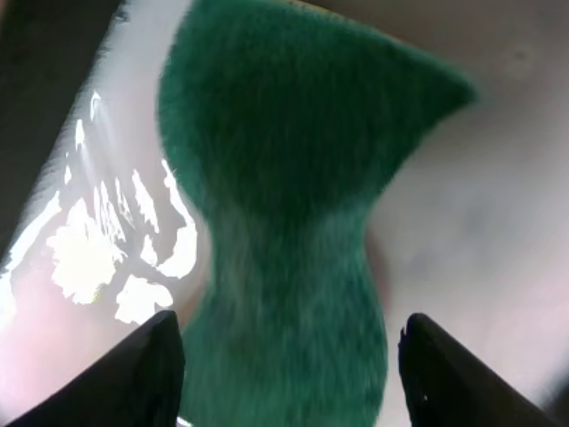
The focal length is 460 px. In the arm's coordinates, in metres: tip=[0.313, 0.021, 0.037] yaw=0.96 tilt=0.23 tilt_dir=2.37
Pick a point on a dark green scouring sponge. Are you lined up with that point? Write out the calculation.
Dark green scouring sponge: at (277, 349)
Going straight down, the gripper lands at: (284, 298)
Gap right in the image ≈ -0.002 m
Gap up in the image ≈ -0.013 m
Image right, in the arm's axes = (cos(yaw), sin(yaw)) = (cos(0.96), sin(0.96)) = (0.574, 0.819)
Image up, in the arm's axes = (-sin(yaw), cos(yaw)) = (-0.819, 0.574)
Move = gap right · image right + gap up · image up = -0.002 · (0.574, 0.819) + (-0.013) · (-0.819, 0.574) = (0.009, -0.009) m
Target = tip + move = (0.313, 0.021) + (0.009, -0.009) = (0.322, 0.012) m
Distance to move = √(0.009² + (-0.009)²) = 0.013 m
Lined up (within 0.02 m)? 0.013 < 0.02, so yes
